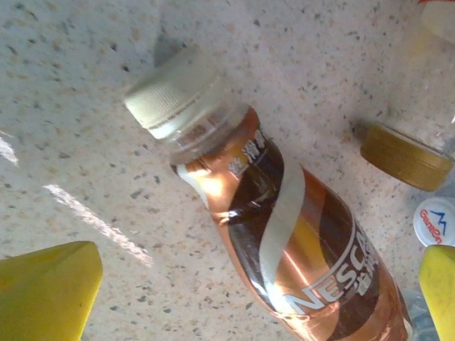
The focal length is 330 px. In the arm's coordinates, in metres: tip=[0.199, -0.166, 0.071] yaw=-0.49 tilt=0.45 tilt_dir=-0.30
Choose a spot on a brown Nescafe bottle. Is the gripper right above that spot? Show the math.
Brown Nescafe bottle: at (300, 249)
Going straight down, the gripper lands at: (226, 208)
Gap right in the picture ≈ 0.021 m
Gap up in the picture ≈ -0.014 m
Picture right, in the arm's axes = (cos(yaw), sin(yaw)) = (cos(-0.49), sin(-0.49)) = (0.882, -0.471)
Picture up, in the arm's axes = (-sin(yaw), cos(yaw)) = (0.471, 0.882)
Move = gap right × picture right + gap up × picture up = 0.021 × (0.882, -0.471) + (-0.014) × (0.471, 0.882) = (0.012, -0.022) m
New position = tip + move = (0.199, -0.166) + (0.012, -0.022) = (0.211, -0.188) m
Length of the move = √(0.012² + (-0.022)²) = 0.025 m
Lined up (within 0.02 m)? 0.025 ≥ 0.02, so no
